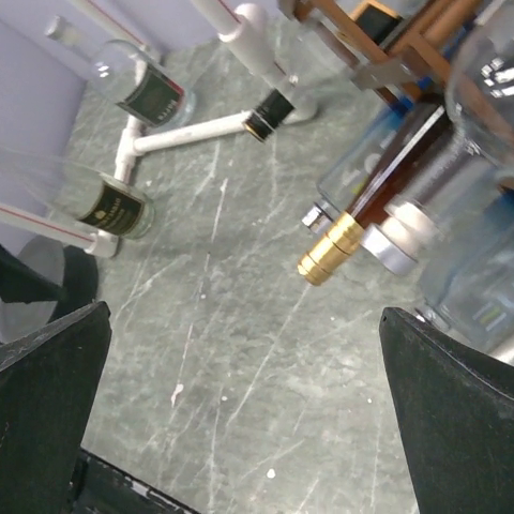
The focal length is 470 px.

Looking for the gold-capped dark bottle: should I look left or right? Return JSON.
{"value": "right"}
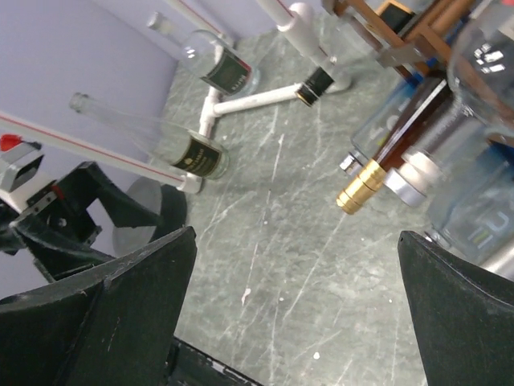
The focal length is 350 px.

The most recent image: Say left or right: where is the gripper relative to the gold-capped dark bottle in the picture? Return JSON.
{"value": "left"}
